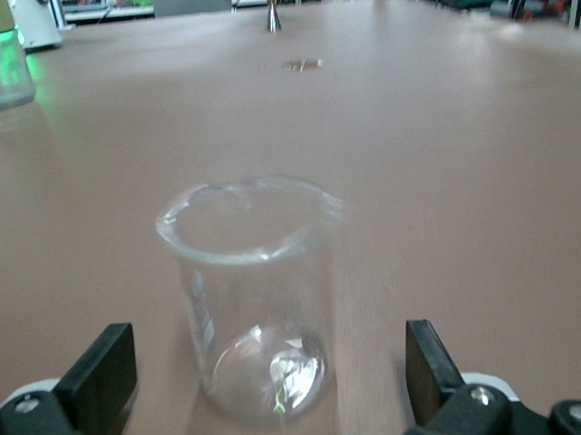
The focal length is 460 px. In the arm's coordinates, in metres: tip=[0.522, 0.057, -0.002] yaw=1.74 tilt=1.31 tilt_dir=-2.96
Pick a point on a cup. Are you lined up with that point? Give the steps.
Cup: pixel (249, 241)
Going straight down, the gripper lands at: (273, 339)
Error right in the image ≈ -0.015 m
Error up in the image ≈ 0.067 m
Image right, in the arm's axes = (cos(yaw), sin(yaw)) = (cos(1.74), sin(1.74)) = (-0.168, 0.986)
Image up, in the arm's axes = (-sin(yaw), cos(yaw)) = (-0.986, -0.168)
Move = error right · image right + error up · image up = -0.015 · (-0.168, 0.986) + 0.067 · (-0.986, -0.168) = (-0.064, -0.026) m
Target = tip + move = (0.522, 0.057) + (-0.064, -0.026) = (0.458, 0.031) m
Length of the move = √((-0.064)² + (-0.026)²) = 0.069 m
Lined up (within 0.02 m)? 0.069 ≥ 0.02, so no
